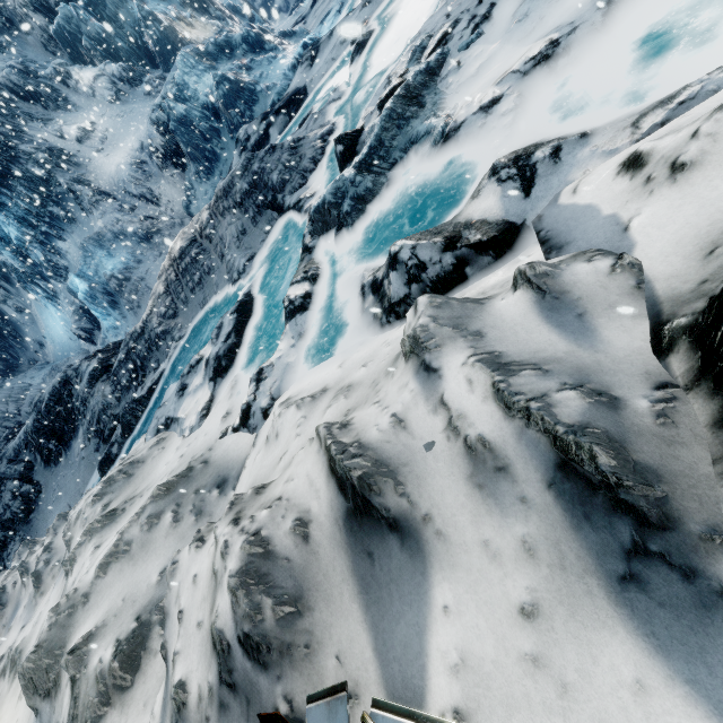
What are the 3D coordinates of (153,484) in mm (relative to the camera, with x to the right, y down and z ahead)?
(-4207, 2474, 7297)

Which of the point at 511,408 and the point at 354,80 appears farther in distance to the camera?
the point at 354,80

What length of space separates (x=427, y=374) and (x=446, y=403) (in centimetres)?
33

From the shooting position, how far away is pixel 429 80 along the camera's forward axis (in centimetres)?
688

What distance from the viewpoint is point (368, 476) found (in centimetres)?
257

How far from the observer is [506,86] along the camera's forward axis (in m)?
5.15

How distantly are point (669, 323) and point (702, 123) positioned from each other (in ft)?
5.46

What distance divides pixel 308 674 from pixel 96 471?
15.2 m

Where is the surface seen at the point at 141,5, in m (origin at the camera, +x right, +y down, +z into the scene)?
(-17.58, -28.52, 28.92)

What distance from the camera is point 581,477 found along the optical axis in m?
1.79

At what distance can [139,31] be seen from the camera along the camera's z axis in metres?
30.8

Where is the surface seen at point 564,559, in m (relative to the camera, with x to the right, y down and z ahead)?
(1.00, 0.98, 1.78)

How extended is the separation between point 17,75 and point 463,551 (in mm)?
46446

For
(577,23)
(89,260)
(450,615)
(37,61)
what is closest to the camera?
(450,615)

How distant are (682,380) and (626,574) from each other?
101 centimetres

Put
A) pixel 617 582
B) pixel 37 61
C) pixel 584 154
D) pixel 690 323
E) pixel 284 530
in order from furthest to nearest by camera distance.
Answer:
1. pixel 37 61
2. pixel 584 154
3. pixel 284 530
4. pixel 690 323
5. pixel 617 582

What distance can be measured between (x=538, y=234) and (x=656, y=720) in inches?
139

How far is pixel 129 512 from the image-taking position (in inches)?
272

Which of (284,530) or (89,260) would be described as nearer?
(284,530)

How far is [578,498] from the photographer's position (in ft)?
5.89

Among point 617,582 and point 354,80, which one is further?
point 354,80

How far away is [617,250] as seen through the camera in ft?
8.85

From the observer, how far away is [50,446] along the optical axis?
16.1 metres
